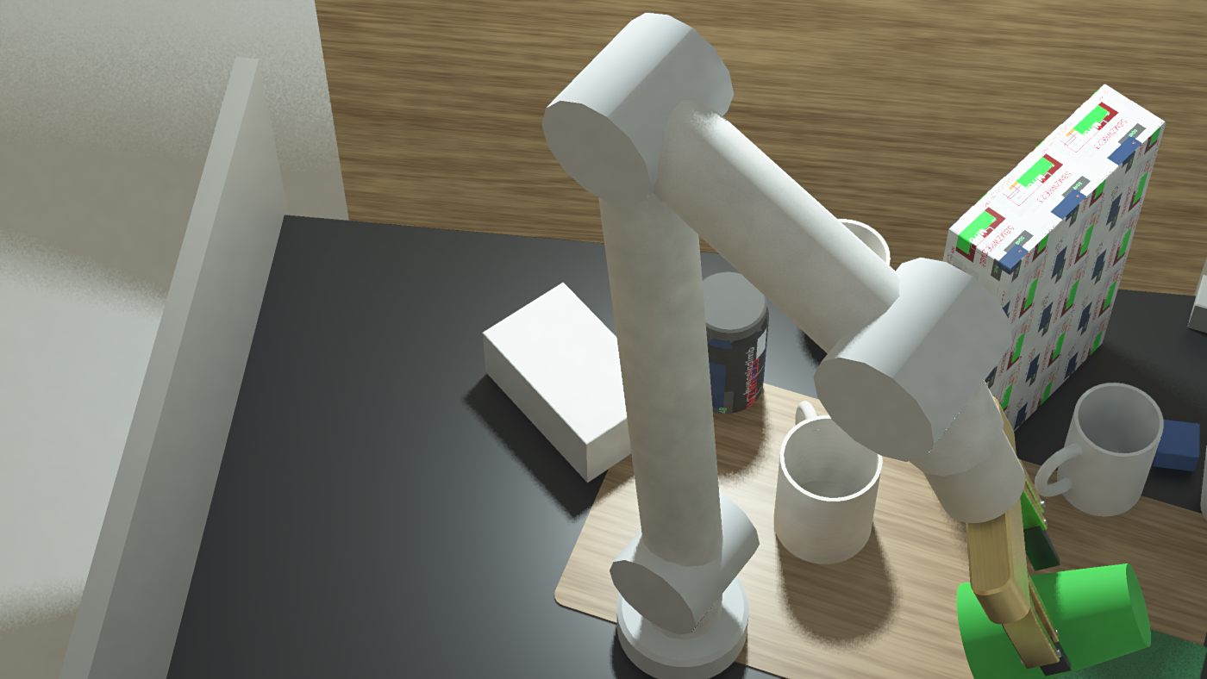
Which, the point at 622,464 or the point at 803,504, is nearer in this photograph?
the point at 803,504

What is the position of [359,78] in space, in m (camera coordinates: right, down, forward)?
(-0.243, -0.261, 2.309)

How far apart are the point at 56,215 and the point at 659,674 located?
1.353 m

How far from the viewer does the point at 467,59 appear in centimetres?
226.7

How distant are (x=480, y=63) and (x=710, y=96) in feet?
3.078

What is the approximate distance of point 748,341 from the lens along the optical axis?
187.3cm

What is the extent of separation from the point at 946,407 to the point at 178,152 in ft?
5.993

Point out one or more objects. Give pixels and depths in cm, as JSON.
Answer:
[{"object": "box", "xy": [1059, 243], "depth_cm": 172.8}, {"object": "jar", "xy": [734, 340], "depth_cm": 187.0}]

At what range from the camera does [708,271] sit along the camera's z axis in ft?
6.710

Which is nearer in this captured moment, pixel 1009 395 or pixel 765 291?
pixel 765 291

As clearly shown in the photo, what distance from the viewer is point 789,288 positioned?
130.9cm

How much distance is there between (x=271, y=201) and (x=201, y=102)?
0.989m

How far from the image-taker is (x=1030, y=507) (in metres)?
1.460

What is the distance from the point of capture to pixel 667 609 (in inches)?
67.95

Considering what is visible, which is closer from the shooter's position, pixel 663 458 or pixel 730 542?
pixel 663 458

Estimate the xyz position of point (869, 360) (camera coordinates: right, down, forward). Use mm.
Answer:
(145, 12, 1263)

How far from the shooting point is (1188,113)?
2207 mm

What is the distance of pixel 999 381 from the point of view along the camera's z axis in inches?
71.67
